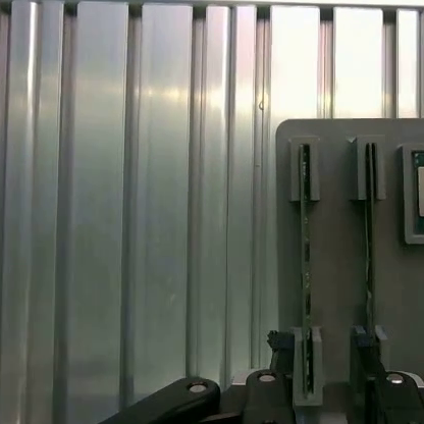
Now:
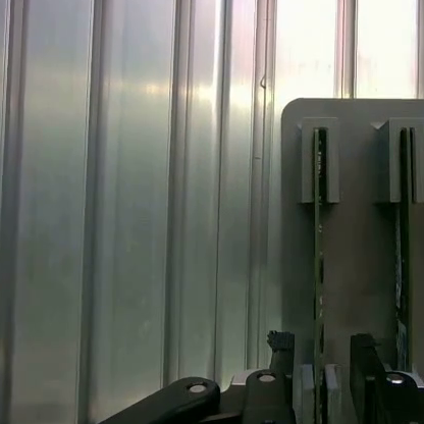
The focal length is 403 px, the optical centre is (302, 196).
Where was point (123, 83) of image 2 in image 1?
[151, 106]
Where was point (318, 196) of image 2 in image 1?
[303, 196]
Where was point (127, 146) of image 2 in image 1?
[155, 157]
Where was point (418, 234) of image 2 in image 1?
[383, 224]
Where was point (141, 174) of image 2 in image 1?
[166, 179]
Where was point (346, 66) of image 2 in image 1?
[326, 92]
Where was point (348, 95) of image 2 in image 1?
[328, 114]
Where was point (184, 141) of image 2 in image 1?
[200, 152]
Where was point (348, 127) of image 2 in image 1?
[327, 141]
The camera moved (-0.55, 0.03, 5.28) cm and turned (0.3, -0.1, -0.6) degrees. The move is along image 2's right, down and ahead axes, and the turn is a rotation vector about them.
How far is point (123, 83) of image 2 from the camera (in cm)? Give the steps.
Same point in image 1: (151, 106)
Lens distortion: small
With the camera's turn undone = (151, 106) rotated by (-0.3, 0.1, 0.6) degrees = (153, 107)
Disparity in x = 153 - 123 = 30 px
Pixels from centre = 153 - 302 = -149 px
Depth = (focal length × move right - pixels from centre × move ahead) / disparity = (403 × (-0.55) - (-149) × 5.28) / 30 = (-221.65 - (-786.72)) / 30 = 565.07 / 30 = 18.8 cm
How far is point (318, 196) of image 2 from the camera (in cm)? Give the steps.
Same point in image 1: (303, 196)
Lens distortion: small
With the camera's turn undone = (303, 196) rotated by (-0.3, 0.1, 0.6) degrees = (304, 198)
Disparity in x = 304 - 318 = -14 px
Pixels from centre = 304 - 302 = 2 px
Depth = (focal length × move right - pixels from centre × move ahead) / disparity = (403 × (-0.55) - 2 × 5.28) / (-14) = (-221.65 - 10.56) / (-14) = -232.21 / (-14) = 16.6 cm
